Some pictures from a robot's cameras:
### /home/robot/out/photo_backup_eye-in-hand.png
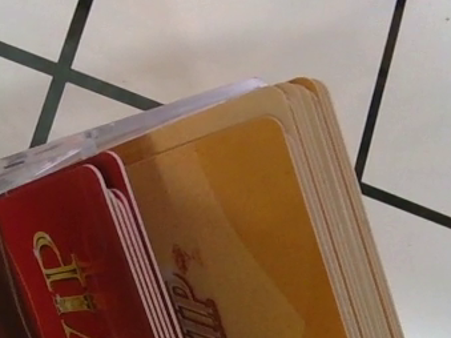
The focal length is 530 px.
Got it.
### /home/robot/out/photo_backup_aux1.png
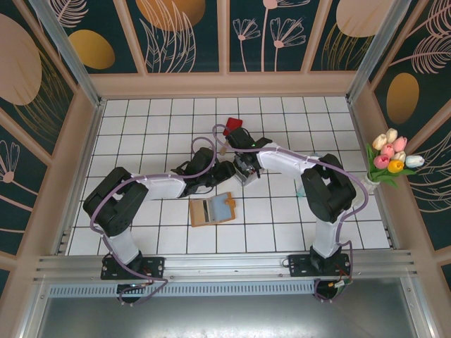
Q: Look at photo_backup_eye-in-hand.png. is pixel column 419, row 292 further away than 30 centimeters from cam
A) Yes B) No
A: B
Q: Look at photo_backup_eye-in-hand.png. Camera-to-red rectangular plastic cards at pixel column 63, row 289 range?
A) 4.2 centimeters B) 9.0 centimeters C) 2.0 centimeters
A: B
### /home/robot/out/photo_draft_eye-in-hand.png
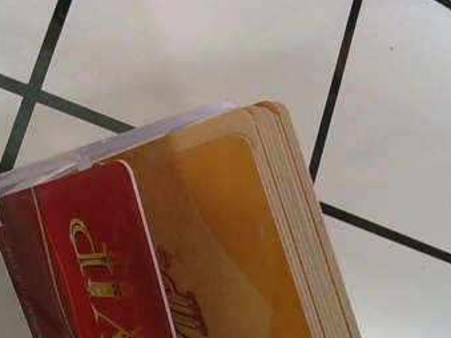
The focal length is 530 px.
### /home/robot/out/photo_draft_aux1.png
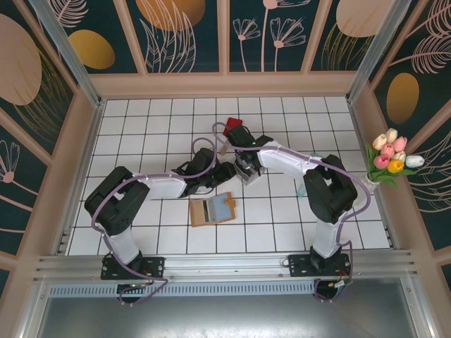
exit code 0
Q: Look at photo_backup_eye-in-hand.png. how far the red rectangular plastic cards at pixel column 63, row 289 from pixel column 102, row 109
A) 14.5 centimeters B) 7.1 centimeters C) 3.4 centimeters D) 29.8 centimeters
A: B
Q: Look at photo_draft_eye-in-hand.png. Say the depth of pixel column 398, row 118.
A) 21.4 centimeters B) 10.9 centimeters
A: A
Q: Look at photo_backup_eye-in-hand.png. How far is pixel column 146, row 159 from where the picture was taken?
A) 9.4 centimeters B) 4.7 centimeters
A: A
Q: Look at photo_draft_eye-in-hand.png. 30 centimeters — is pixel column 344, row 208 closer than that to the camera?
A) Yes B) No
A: A
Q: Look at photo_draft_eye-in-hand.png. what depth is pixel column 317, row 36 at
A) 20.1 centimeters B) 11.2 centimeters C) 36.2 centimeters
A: A
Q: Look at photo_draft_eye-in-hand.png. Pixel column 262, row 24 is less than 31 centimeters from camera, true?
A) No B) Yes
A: B
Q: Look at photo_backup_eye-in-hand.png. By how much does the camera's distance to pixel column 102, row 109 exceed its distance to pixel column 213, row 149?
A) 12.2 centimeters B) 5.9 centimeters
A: B
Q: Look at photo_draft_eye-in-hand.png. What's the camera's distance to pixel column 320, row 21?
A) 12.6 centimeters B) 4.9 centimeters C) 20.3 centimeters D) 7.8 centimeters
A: C
